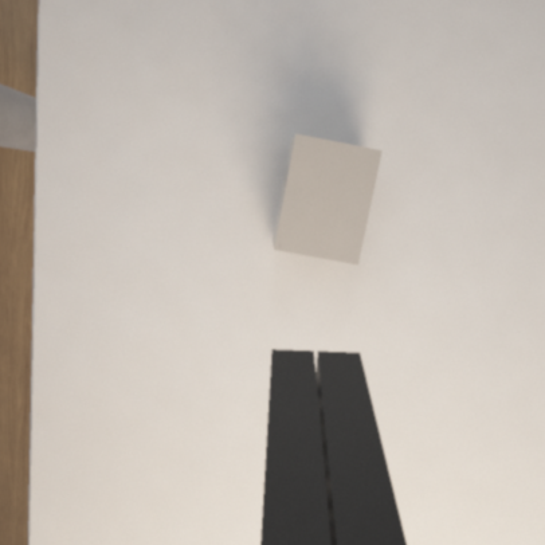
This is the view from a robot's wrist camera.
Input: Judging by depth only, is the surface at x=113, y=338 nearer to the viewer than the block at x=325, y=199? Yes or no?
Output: no
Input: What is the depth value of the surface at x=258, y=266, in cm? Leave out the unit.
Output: 24.4
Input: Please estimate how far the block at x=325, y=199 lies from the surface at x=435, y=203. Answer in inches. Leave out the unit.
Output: 3.0
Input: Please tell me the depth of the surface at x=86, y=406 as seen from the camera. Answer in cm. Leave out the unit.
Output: 25.9
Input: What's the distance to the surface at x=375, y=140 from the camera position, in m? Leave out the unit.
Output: 0.232
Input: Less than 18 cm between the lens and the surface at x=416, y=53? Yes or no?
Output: no
